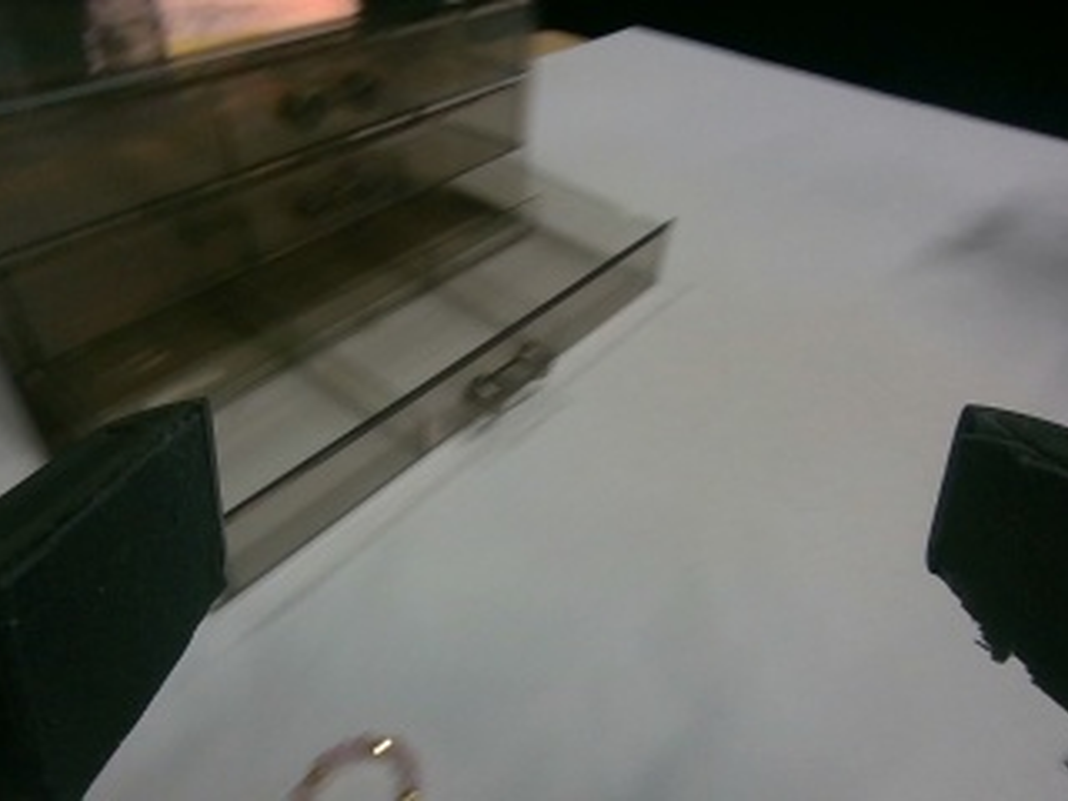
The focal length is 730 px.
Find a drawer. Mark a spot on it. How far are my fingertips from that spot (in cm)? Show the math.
Where the fingertips would meet: at (569, 449), depth ~ 11.4 cm
Drawer: at (48, 161), depth ~ 17.9 cm
Forward = object depth - fingertip depth = 17.9 - 11.4 = 6.5 cm
Right of the fingertips ~ -12.4 cm
Down from the fingertips ~ -6.7 cm
Straight-line distance = sqrt(forward**2 + right**2 + down**2) = sqrt(6.5**2 + (-12.4)**2 + (-6.7)**2) = 15.5 cm
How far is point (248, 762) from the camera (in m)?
0.162
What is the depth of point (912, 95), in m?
0.606
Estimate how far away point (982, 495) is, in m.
0.077
